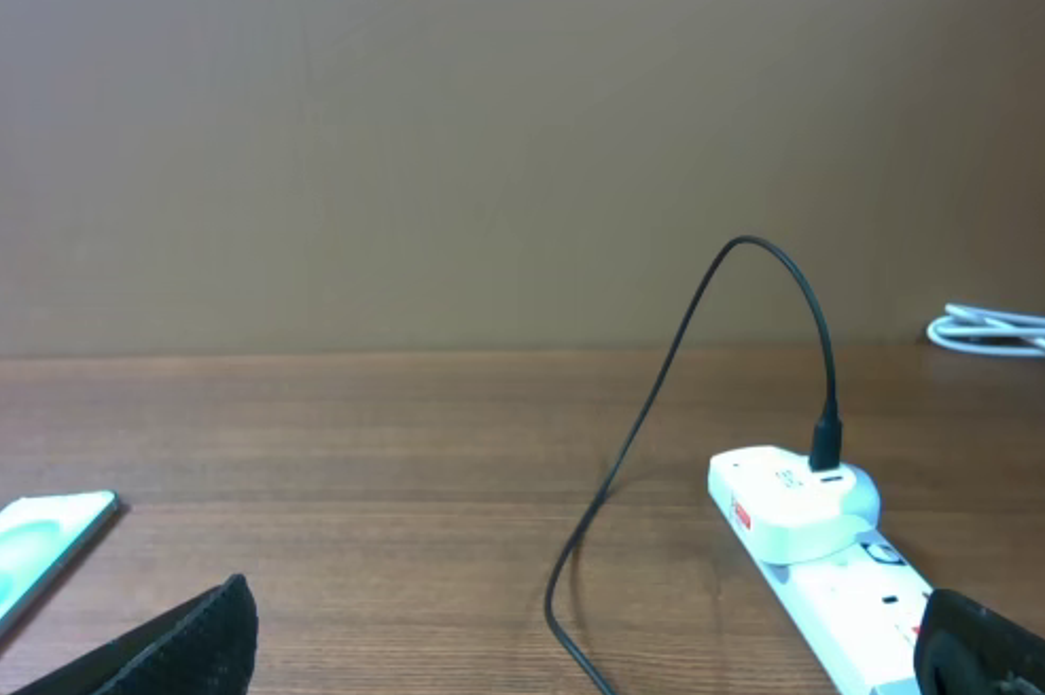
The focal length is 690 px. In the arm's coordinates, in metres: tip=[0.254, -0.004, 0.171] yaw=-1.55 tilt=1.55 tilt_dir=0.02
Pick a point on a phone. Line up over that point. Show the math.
Phone: at (3, 568)
Where the gripper would land: below the picture
Error right in the picture ≈ -0.324 m
Error up in the picture ≈ 0.213 m
Picture right, in the arm's axes = (cos(yaw), sin(yaw)) = (cos(-1.55), sin(-1.55)) = (0.021, -1.000)
Picture up, in the arm's axes = (-sin(yaw), cos(yaw)) = (1.000, 0.021)
Move = error right × picture right + error up × picture up = -0.324 × (0.021, -1.000) + 0.213 × (1.000, 0.021) = (0.206, 0.328) m
Target = tip + move = (0.254, -0.004) + (0.206, 0.328) = (0.460, 0.324) m
Distance to move = √(0.206² + 0.328²) = 0.387 m
Lined up before the move (within 0.02 m)? 0.387 ≥ 0.02, so no
